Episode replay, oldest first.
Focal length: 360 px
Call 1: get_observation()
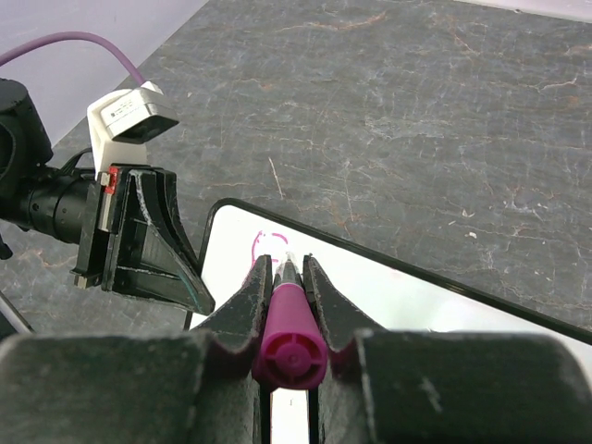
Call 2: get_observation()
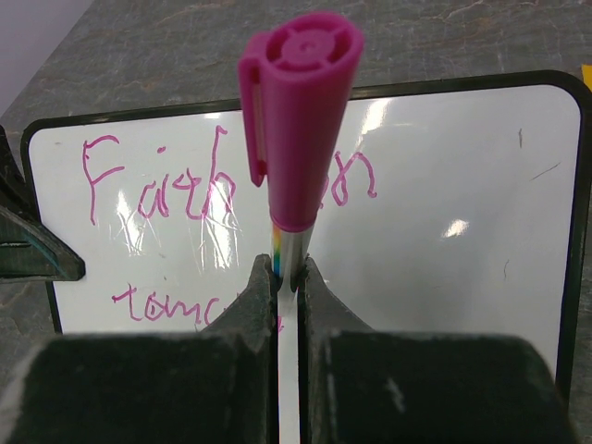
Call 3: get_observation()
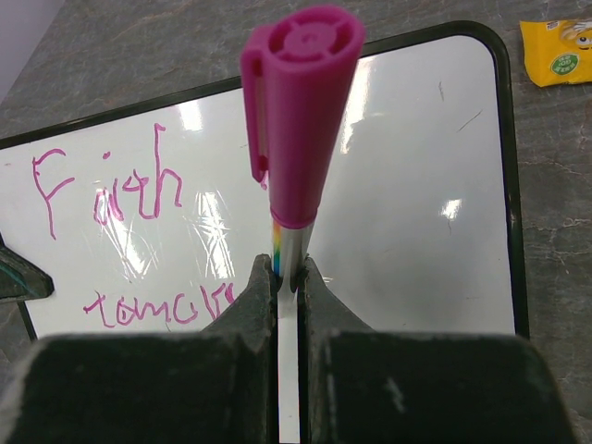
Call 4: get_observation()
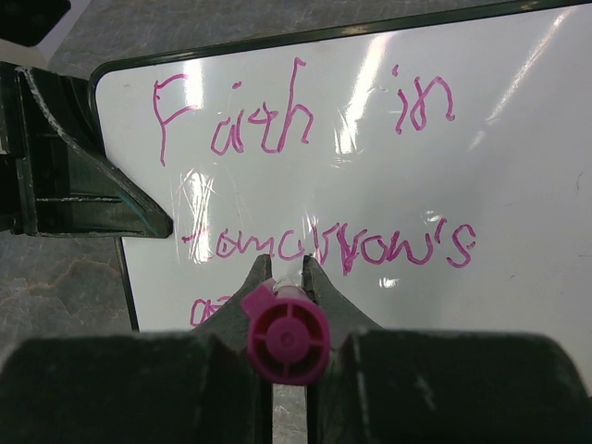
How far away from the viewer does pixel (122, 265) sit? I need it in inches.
9.8
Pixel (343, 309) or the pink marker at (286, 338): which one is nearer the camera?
pink marker at (286, 338)
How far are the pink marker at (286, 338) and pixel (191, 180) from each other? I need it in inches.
7.0
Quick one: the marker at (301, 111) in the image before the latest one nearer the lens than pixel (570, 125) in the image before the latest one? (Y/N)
Y
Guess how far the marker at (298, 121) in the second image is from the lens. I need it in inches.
2.0
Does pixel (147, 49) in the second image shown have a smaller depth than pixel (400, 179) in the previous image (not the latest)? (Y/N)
N
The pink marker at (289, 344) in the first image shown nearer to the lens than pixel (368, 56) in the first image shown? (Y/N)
Y
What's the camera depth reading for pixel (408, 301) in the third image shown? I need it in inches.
6.8
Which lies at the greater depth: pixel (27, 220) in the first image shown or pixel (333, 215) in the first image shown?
pixel (333, 215) in the first image shown
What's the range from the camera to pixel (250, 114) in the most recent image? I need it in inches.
8.0
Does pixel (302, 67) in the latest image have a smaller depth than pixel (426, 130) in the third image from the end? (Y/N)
N
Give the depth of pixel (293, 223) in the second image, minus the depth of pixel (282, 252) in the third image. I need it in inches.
-0.9
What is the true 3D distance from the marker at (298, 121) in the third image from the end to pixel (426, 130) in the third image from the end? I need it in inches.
5.0
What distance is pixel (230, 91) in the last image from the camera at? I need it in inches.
8.0
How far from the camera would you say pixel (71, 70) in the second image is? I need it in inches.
21.4
